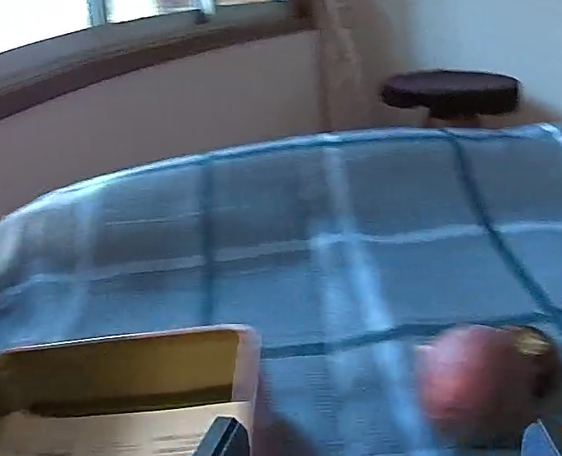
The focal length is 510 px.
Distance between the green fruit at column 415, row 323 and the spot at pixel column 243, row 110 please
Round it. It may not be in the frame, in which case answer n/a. n/a
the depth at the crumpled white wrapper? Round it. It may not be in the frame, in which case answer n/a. n/a
